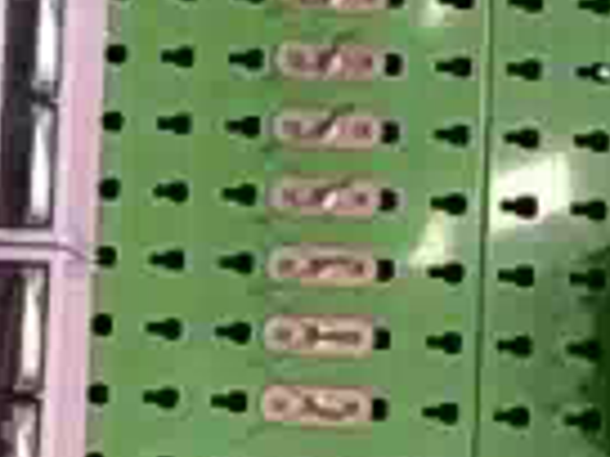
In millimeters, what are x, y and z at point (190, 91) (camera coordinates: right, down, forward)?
(-86, -100, 712)

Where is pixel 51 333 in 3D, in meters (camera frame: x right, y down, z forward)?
(-0.144, 0.060, 0.534)

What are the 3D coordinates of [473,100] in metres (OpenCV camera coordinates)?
(0.116, -0.091, 0.732)

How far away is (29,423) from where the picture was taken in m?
0.524

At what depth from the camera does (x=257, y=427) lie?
0.691m

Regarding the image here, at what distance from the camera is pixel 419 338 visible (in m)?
0.710

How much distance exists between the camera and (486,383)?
0.711 metres

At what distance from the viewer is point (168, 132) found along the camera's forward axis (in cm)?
70.6

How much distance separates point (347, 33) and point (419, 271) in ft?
0.591

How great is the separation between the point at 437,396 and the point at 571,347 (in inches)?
3.98

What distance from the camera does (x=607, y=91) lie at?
74.2 cm

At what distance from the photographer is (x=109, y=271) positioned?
692 mm

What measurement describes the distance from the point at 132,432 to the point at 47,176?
22.7cm

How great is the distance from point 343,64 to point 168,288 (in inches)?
8.12

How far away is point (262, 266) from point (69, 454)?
195mm

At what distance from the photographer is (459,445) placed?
2.312ft

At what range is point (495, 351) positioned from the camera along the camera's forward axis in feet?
2.343

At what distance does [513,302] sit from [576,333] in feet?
0.160
